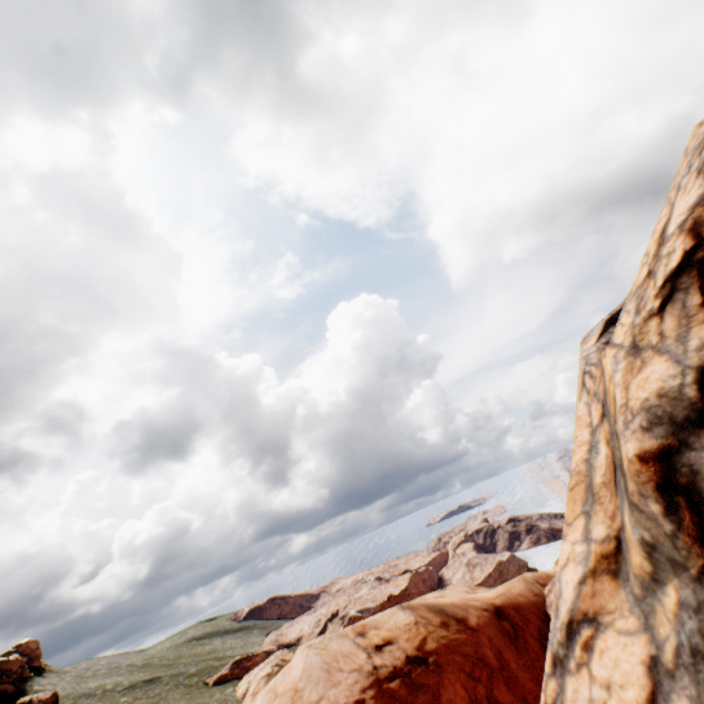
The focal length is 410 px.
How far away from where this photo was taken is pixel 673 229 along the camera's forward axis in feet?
17.7

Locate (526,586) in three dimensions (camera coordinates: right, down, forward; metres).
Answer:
(5.92, 7.97, 13.62)

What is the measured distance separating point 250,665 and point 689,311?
98.5m

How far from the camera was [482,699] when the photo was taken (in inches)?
380

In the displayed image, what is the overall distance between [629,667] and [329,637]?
9.49m

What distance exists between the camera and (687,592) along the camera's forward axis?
4.14m

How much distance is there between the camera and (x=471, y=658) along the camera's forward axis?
34.1 ft

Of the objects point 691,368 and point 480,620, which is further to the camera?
point 480,620

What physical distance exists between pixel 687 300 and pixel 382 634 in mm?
11272

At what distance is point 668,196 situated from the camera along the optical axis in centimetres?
638

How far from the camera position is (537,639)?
11.8m

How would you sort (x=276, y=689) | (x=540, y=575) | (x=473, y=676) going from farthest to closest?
1. (x=540, y=575)
2. (x=276, y=689)
3. (x=473, y=676)

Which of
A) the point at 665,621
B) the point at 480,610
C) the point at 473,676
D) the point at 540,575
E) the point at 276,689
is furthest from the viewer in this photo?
the point at 540,575

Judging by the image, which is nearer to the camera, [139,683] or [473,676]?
[473,676]

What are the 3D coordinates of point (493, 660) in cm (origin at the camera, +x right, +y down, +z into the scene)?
(375, 814, 1061)

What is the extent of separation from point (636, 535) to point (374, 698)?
8.36 metres

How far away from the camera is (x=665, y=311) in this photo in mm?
5028

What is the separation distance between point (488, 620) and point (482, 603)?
72 centimetres

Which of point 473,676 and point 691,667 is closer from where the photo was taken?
point 691,667

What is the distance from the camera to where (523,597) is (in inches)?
515

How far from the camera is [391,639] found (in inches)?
440

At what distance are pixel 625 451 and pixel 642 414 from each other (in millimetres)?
502

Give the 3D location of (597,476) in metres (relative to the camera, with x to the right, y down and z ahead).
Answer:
(3.88, 1.98, 6.32)
